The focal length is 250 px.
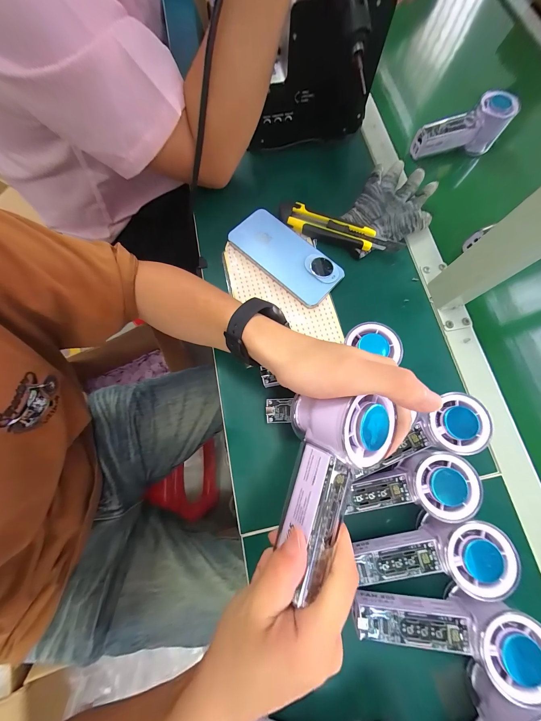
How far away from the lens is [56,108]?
0.848ft

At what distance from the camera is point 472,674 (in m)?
0.239

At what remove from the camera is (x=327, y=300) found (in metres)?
0.334

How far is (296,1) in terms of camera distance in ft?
0.896

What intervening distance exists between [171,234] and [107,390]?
0.331m

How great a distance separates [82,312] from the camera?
269 mm

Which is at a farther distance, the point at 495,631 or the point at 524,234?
the point at 524,234

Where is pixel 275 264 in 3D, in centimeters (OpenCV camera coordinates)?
(0.6, -13.0, 34.2)

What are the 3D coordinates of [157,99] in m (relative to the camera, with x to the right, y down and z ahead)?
(-0.118, -0.272, 0.261)

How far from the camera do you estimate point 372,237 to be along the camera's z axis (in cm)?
35.1

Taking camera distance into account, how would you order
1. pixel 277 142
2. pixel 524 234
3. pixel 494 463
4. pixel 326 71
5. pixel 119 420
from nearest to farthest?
pixel 524 234, pixel 494 463, pixel 326 71, pixel 277 142, pixel 119 420

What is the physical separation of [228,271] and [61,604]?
0.514m

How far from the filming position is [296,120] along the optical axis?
1.239ft

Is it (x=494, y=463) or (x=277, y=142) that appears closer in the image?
(x=494, y=463)

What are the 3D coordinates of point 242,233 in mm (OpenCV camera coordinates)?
(-40, -177, 350)

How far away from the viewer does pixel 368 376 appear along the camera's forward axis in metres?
0.149

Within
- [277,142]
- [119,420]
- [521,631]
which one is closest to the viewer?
[521,631]

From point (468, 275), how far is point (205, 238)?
36.2 cm

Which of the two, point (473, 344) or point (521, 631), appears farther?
point (473, 344)

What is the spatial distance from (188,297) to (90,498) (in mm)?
350

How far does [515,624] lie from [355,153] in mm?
615

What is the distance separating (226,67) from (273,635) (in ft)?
1.364

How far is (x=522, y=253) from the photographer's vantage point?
0.822 ft
